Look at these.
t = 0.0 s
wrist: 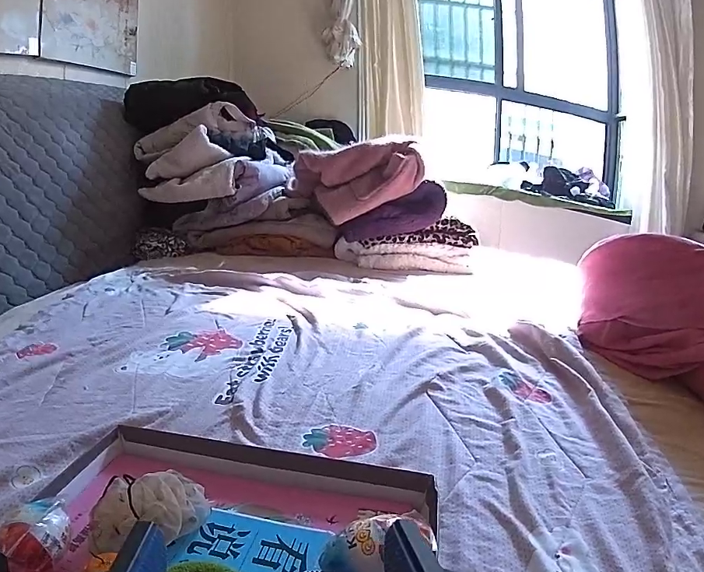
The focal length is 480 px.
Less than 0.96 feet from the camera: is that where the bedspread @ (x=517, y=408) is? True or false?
false
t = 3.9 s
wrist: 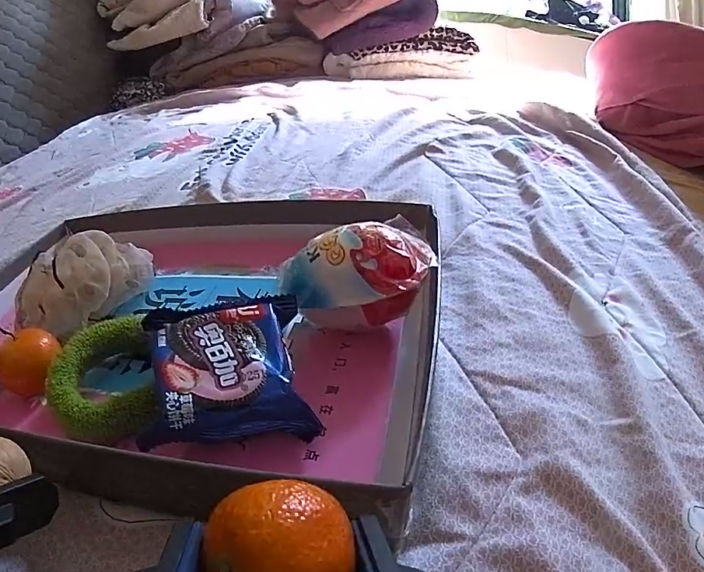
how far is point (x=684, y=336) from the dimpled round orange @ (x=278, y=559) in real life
approx. 0.9 feet
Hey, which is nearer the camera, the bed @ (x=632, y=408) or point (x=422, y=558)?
point (x=422, y=558)
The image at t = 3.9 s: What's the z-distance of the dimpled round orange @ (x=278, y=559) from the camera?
approx. 0.3 feet
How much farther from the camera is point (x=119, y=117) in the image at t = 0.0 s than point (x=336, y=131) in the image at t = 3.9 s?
2.5 feet
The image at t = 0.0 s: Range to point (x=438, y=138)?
approx. 10.7 feet
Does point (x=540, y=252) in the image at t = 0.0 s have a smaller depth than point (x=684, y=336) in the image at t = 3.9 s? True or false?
false
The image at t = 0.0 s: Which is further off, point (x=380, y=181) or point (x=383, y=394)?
point (x=380, y=181)
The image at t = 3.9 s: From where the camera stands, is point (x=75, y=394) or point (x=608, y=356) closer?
point (x=75, y=394)
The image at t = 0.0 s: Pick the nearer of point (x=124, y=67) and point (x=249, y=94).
point (x=124, y=67)
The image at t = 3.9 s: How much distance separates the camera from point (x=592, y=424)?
approx. 0.6 feet
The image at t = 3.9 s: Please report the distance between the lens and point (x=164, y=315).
approx. 0.6 feet
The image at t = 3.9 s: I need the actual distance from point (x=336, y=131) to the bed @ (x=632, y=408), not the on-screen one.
approx. 1.6 feet
